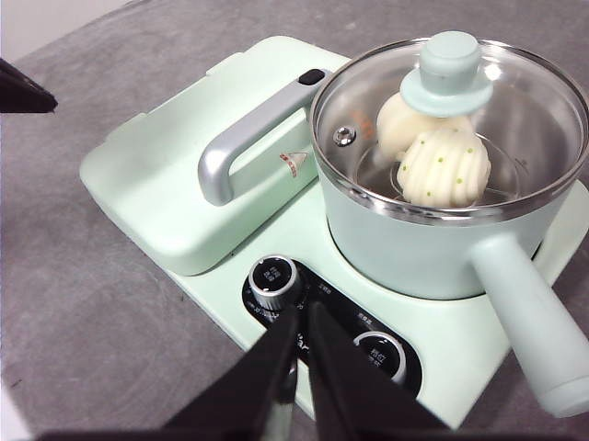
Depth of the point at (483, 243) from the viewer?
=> Its depth is about 21.6 cm.
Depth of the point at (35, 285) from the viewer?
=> Its depth is about 39.5 cm.
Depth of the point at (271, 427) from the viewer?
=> Its depth is about 7.9 cm.
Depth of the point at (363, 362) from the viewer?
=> Its depth is about 8.7 cm.
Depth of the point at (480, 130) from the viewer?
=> Its depth is about 29.5 cm.
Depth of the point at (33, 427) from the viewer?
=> Its depth is about 31.0 cm.
